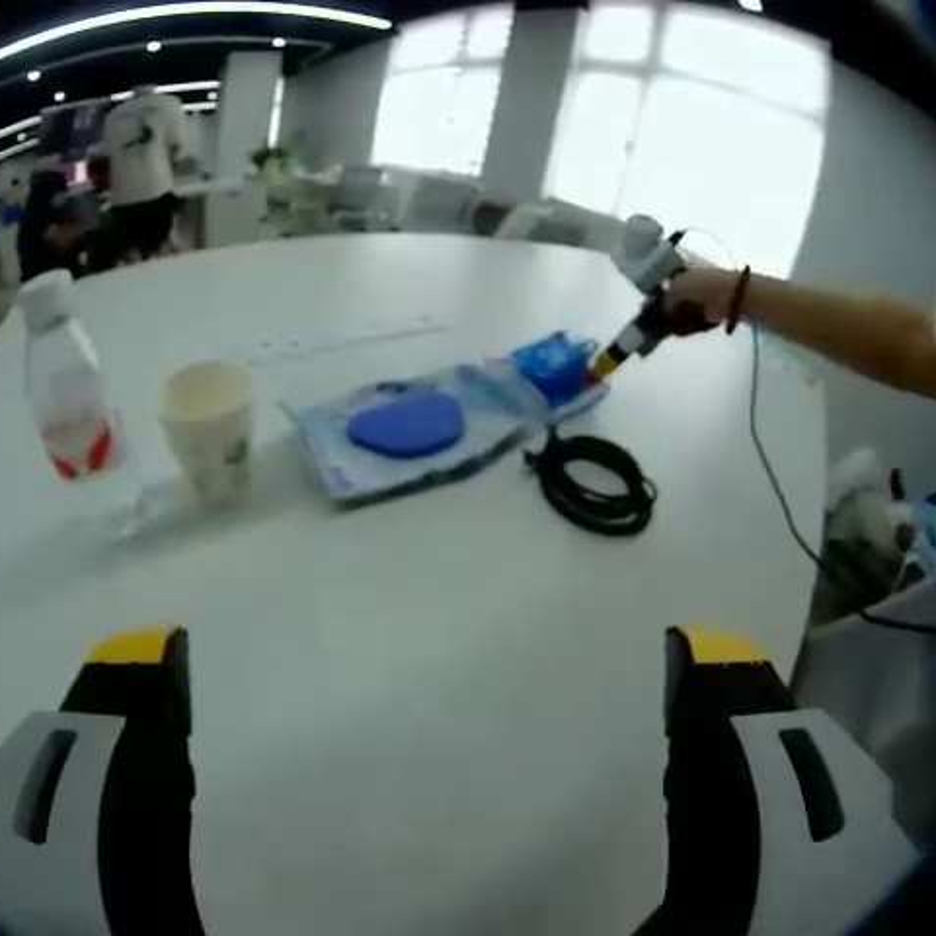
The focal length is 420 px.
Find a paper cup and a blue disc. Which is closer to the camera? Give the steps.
Paper cup: at (205, 400), depth ≈ 24.0 cm
Blue disc: at (418, 424), depth ≈ 35.2 cm
Comparison: 24.0 < 35.2
Closer to the camera: paper cup
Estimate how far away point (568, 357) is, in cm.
43.5
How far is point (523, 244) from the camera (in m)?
1.301
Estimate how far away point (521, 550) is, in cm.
27.8
